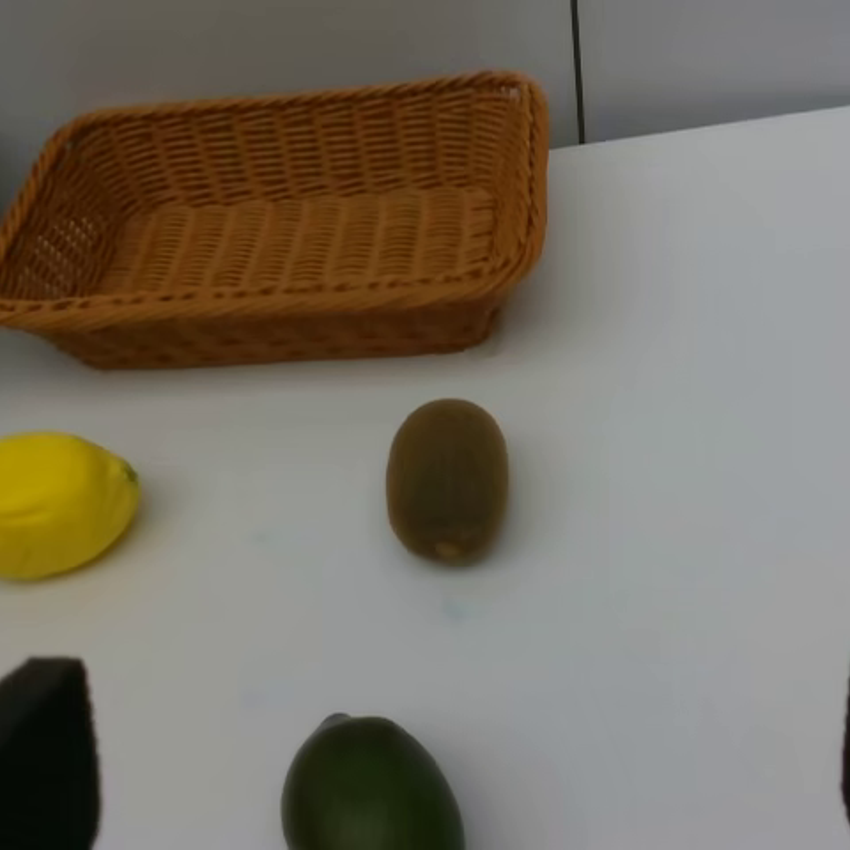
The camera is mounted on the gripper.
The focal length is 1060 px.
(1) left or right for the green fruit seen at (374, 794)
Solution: left
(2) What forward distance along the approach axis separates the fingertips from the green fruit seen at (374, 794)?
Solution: 173 mm
